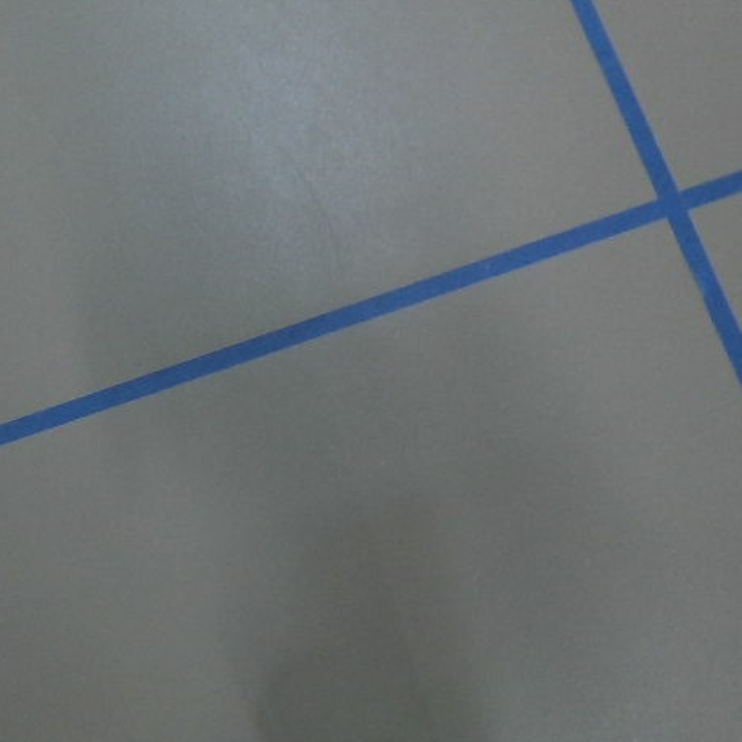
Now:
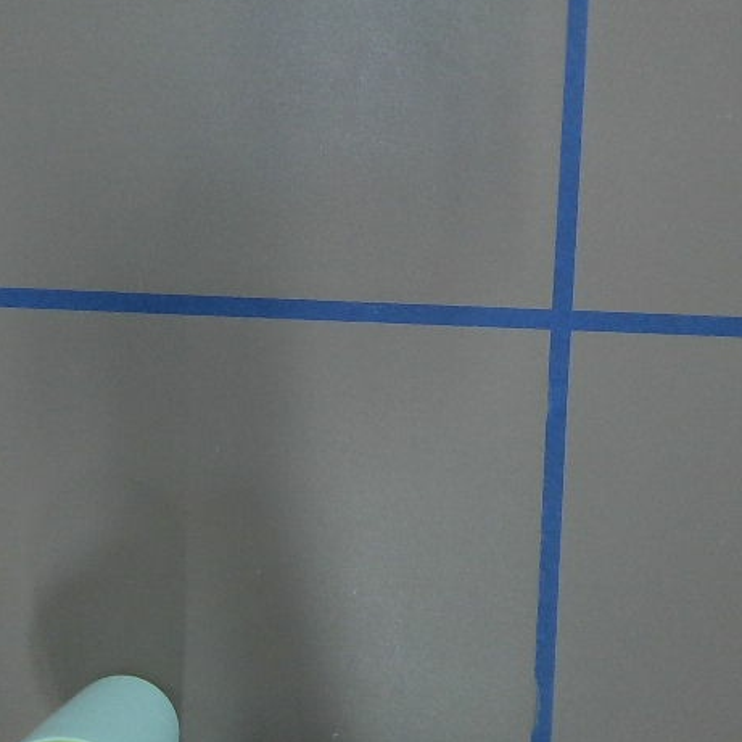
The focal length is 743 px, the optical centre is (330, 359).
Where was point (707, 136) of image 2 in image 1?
[700, 51]
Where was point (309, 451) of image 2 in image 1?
[437, 464]
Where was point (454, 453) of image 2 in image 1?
[585, 417]
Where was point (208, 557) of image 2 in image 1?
[369, 612]
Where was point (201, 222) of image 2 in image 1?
[260, 281]
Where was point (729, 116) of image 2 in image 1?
[713, 29]
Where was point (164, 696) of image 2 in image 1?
out of view
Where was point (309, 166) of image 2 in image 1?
[344, 199]
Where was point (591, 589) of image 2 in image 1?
out of view
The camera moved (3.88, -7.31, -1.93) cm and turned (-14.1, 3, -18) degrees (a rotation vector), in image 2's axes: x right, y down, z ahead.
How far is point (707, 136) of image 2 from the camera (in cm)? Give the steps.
Same point in image 1: (700, 51)
Lens distortion: small
Without the rotation = (700, 51) rotated by (14.1, -3, 18) degrees = (808, -30)
Disparity in y = -30 - 136 = -166 px
Pixels from centre = -30 - 359 = -389 px
Depth = (focal length * move down - pixels from centre * move ahead) / disparity = (743 * (-7.31) - (-389) * (-1.93)) / (-166) = (-5431.33 - 750.77) / (-166) = -6182.1 / (-166) = 37.2 cm
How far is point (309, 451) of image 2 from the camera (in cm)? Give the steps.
Same point in image 1: (437, 464)
Lens distortion: small
Without the rotation = (437, 464) rotated by (14.1, -3, 18) degrees = (389, 305)
Disparity in y = 305 - 451 = -146 px
Pixels from centre = 305 - 359 = -54 px
Depth = (focal length * move down - pixels from centre * move ahead) / disparity = (743 * (-7.31) - (-54) * (-1.93)) / (-146) = (-5431.33 - 104.22) / (-146) = -5535.55 / (-146) = 37.9 cm
